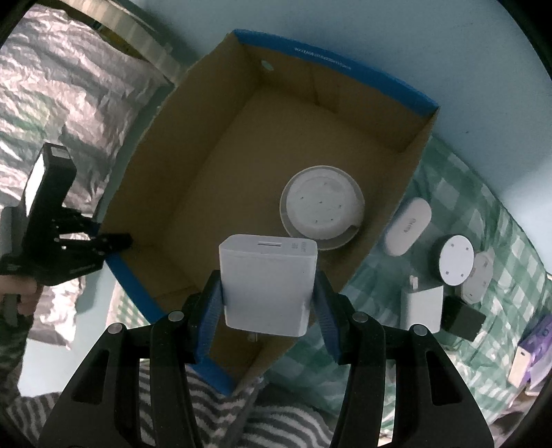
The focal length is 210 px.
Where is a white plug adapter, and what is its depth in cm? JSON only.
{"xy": [424, 307], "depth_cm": 17.1}
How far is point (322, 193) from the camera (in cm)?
16.4
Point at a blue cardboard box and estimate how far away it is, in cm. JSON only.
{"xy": [193, 193], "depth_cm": 28.4}
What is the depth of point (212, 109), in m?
0.233
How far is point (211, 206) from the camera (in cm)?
27.6
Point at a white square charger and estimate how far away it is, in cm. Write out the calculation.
Position in the image: (267, 283)
Endpoints: (221, 282), (313, 288)
Span in pixels = √((313 - 221)² + (288 - 282)²) = 92 px
Physical span ≈ 4.8 cm
Distance from the camera = focal length × physical span / span in pixels = 210 × 4.8 / 92 = 11.0 cm
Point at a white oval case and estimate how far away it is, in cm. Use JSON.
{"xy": [409, 227], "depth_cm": 18.7}
